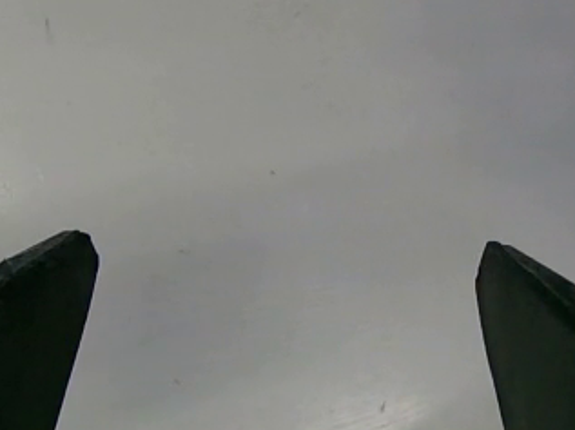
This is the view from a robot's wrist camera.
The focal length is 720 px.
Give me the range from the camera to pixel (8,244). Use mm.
Roughly 397 millimetres.

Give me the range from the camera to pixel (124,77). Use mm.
Roughly 425 millimetres.

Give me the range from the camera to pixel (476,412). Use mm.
Roughly 530 millimetres.

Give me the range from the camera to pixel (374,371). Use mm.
Roughly 494 millimetres.

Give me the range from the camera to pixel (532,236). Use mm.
Roughly 555 millimetres.

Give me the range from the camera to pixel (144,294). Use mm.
Roughly 428 millimetres.

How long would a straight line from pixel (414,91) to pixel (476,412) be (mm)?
Roughly 241 millimetres.

